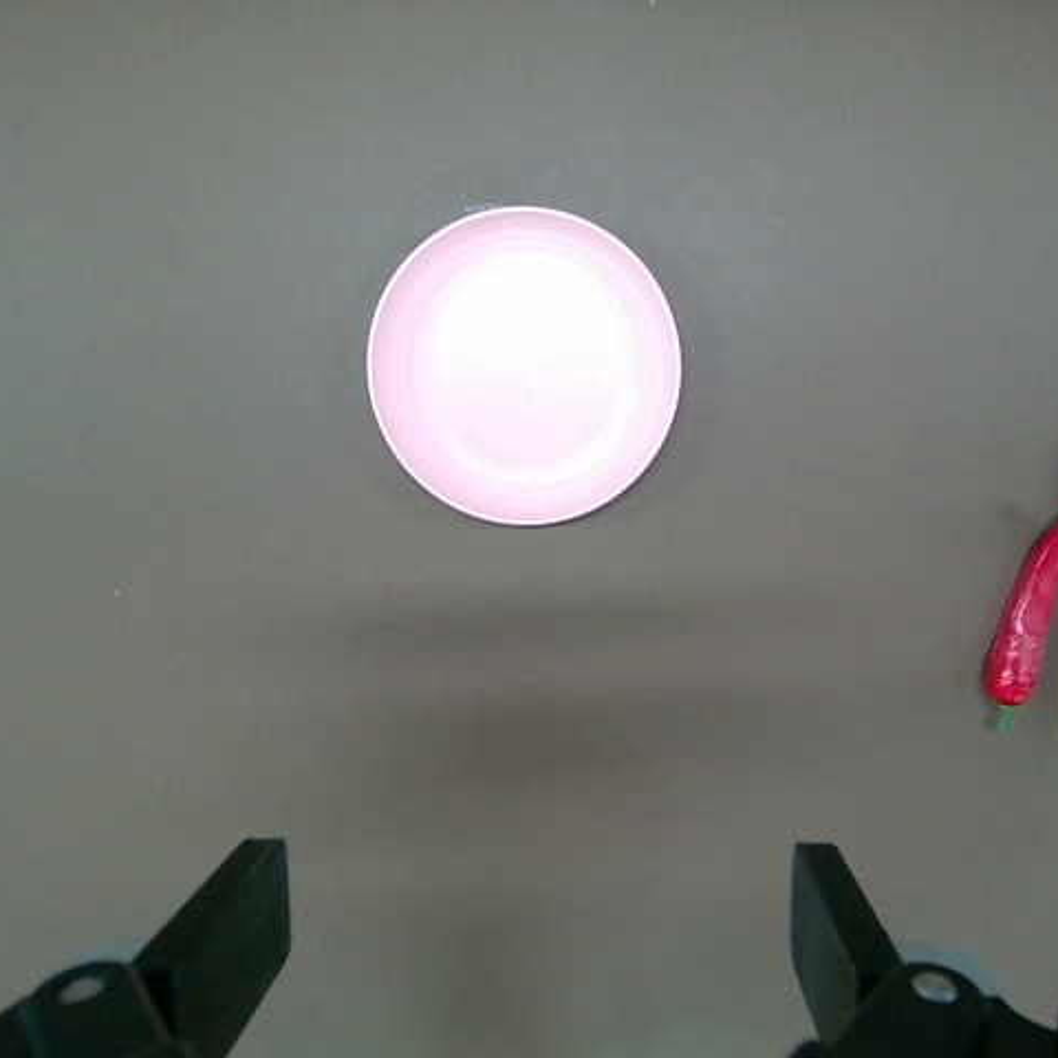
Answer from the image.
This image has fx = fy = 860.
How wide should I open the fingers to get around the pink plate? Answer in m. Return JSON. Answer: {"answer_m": 0.197}
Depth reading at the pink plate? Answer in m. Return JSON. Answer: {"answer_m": 0.558}
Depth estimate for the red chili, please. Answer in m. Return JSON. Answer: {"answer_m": 0.581}
